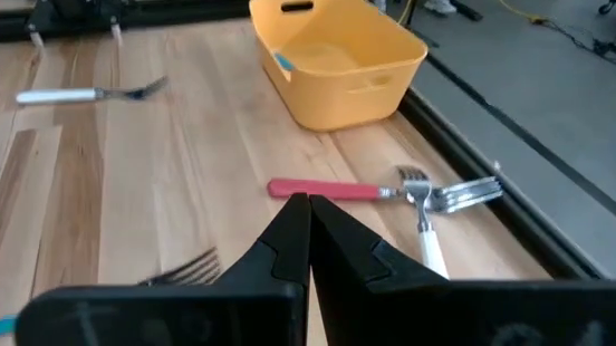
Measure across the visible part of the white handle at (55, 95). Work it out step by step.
True size ≈ 8.5 cm
Edges: (16, 98), (95, 93)
Size in pixels = √((95 - 16)² + (98 - 93)²) = 79 px
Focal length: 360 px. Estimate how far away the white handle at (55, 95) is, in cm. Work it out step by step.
Distance = focal length · true size / size in pixels = 360 · 8.5 / 79 = 38.7 cm
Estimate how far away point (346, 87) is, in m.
0.34
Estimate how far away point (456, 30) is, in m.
2.69
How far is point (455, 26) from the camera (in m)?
2.74
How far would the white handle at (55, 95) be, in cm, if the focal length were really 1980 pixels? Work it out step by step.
Distance = focal length · true size / size in pixels = 1980 · 8.5 / 79 = 213.0 cm
